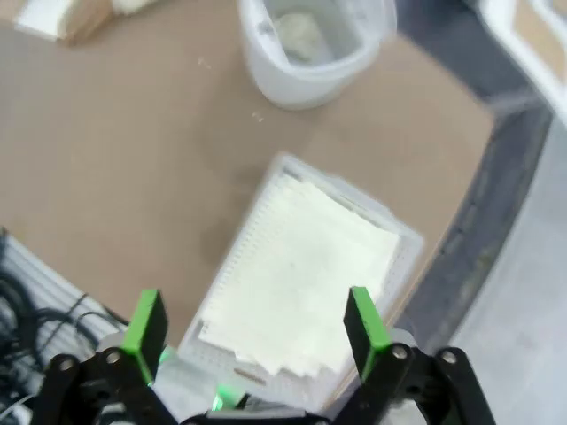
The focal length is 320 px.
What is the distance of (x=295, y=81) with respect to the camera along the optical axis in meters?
0.31

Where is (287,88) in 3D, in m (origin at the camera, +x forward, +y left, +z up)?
(0.338, -0.004, 0.147)

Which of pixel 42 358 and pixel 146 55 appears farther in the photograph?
pixel 42 358

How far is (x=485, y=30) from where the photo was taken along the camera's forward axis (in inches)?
52.85

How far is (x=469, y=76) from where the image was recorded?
136.2 cm

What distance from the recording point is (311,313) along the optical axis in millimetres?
423

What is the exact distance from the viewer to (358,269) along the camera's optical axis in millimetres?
421

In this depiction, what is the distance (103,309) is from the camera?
0.56m

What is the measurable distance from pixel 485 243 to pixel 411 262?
4.572 ft

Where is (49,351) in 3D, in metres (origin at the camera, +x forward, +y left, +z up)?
(0.551, 0.537, -0.299)

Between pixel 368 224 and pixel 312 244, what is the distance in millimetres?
81

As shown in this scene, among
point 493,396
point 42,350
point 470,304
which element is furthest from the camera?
point 470,304

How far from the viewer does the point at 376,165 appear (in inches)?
17.61

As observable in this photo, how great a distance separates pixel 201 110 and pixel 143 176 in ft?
0.39

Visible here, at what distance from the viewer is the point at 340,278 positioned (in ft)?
1.38

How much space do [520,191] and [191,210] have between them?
1786mm

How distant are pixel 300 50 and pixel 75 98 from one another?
0.33 metres

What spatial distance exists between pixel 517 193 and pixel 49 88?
1.99 meters

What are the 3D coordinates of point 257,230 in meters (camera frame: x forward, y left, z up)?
(0.409, 0.034, -0.013)

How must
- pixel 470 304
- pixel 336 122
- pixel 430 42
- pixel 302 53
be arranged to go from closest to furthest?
1. pixel 302 53
2. pixel 336 122
3. pixel 430 42
4. pixel 470 304

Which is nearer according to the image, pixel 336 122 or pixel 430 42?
pixel 336 122

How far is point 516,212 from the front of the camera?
1.46 metres

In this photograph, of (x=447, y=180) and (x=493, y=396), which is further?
(x=493, y=396)
